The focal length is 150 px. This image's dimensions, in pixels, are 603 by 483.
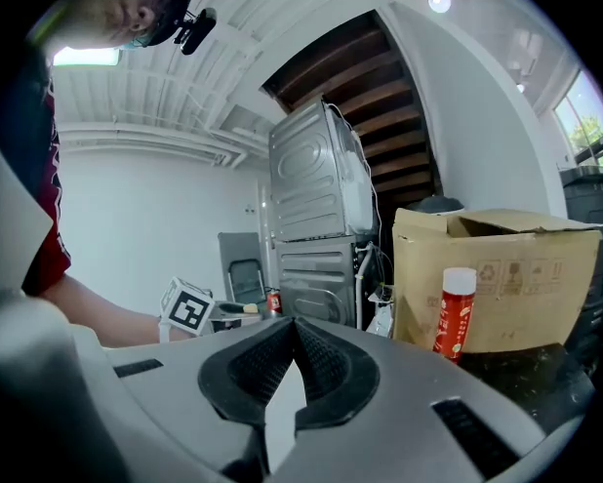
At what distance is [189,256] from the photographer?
1.618m

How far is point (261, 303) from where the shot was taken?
83.13 inches

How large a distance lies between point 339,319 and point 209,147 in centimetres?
233.9

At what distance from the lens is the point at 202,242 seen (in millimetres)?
1754

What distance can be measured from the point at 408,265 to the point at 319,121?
82.9 cm

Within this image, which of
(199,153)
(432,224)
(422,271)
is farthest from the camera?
(199,153)

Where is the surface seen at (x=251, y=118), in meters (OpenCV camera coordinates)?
(-0.652, -1.605, 1.540)

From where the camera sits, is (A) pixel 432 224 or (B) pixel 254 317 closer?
(B) pixel 254 317

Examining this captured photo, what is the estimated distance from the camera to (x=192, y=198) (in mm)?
1699

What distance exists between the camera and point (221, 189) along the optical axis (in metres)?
2.005

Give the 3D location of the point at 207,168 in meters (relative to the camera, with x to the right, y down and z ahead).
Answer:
(-1.402, -1.095, 1.850)

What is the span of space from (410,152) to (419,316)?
1.916 m

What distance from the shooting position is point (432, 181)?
1.436 meters

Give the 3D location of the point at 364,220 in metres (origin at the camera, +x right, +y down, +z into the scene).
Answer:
(0.311, -0.106, 0.692)

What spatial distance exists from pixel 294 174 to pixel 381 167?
1.391 m

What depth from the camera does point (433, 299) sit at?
233 millimetres

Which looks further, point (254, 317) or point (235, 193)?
point (235, 193)

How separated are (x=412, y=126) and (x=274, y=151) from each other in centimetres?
146.1

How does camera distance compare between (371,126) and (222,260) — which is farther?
(222,260)

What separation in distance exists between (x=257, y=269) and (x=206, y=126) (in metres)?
1.997

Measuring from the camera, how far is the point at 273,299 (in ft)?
3.997

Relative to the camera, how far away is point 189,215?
1.663 metres

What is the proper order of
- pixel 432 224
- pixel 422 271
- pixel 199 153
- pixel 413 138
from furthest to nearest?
pixel 199 153 → pixel 413 138 → pixel 432 224 → pixel 422 271
